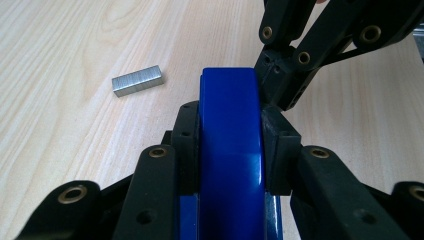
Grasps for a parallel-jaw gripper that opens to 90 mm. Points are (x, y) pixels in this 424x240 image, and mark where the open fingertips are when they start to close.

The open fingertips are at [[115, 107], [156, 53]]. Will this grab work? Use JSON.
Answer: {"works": false, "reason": "slips"}

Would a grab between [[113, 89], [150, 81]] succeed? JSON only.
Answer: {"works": false, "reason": "finger_hits_object"}

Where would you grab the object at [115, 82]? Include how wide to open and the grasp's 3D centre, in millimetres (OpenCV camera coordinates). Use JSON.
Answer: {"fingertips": [[135, 66], [143, 101]], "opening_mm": 35, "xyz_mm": [-55, -28, 163]}

